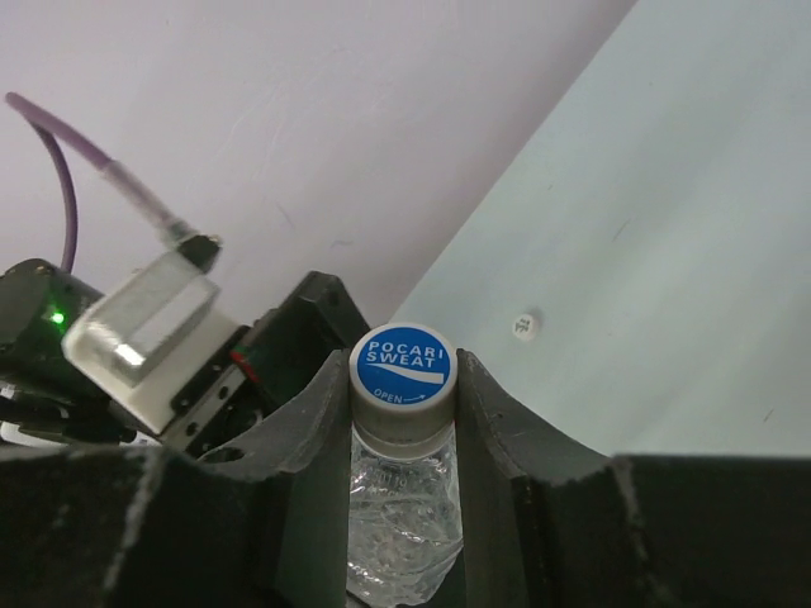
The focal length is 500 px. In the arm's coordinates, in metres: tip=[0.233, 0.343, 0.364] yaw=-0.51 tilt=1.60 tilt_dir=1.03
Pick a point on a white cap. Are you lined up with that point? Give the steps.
White cap: at (403, 367)
Going straight down, the gripper lands at: (763, 571)
Offset right in the image ≈ 0.014 m (as if seen from straight overhead; perspective puts the point's pixel left of the landing spot)
Offset up in the image ≈ -0.015 m (as if seen from straight overhead; perspective puts the point's pixel above the landing spot)
Image right, in the arm's axes = (cos(yaw), sin(yaw)) = (cos(-0.51), sin(-0.51)) = (0.873, -0.488)
Image up, in the arm's axes = (-sin(yaw), cos(yaw)) = (0.488, 0.873)
Move = offset right * image right + offset up * image up = 0.014 * (0.873, -0.488) + (-0.015) * (0.488, 0.873) = (0.005, -0.020) m
Target = tip + move = (0.233, 0.343) + (0.005, -0.020) = (0.238, 0.323) m
Length of the move = sqrt(0.005^2 + (-0.020)^2) = 0.021 m
Lined up (within 0.02 m)? 0.021 >= 0.02, so no
